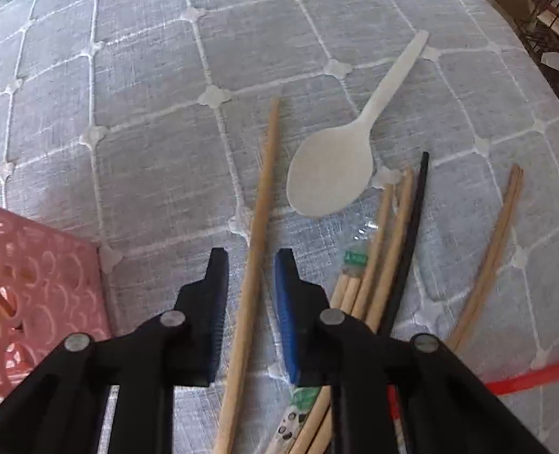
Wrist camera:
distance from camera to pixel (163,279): 13.7 centimetres.
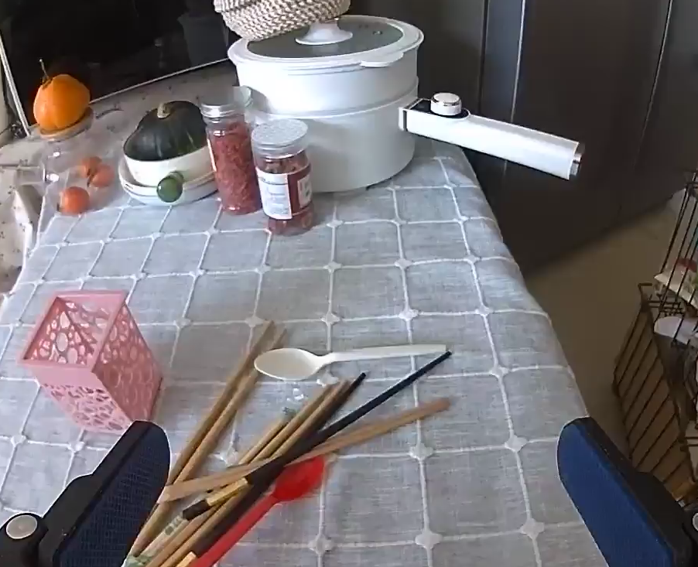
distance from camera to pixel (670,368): 47.2 centimetres.
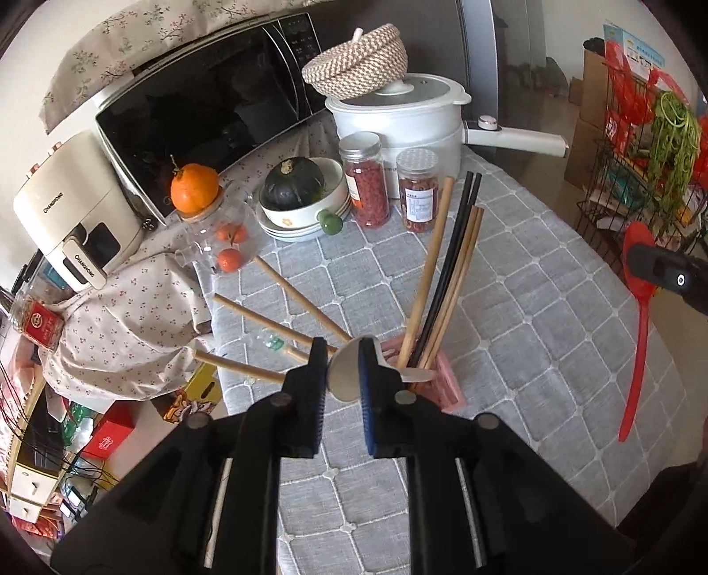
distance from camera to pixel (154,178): 35.6 centimetres.
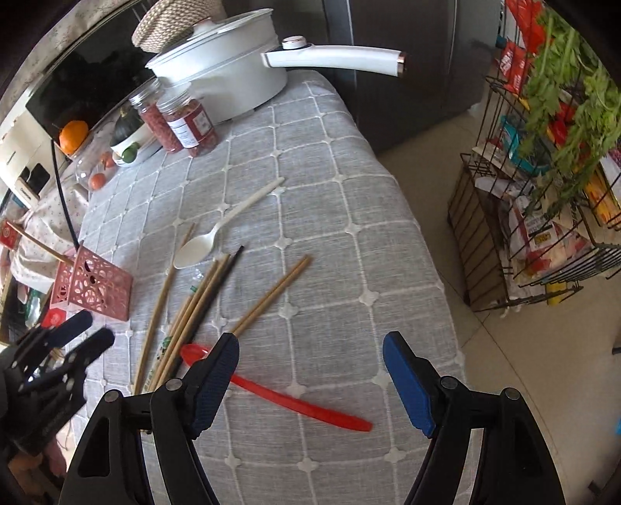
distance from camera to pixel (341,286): 21.0 centimetres.
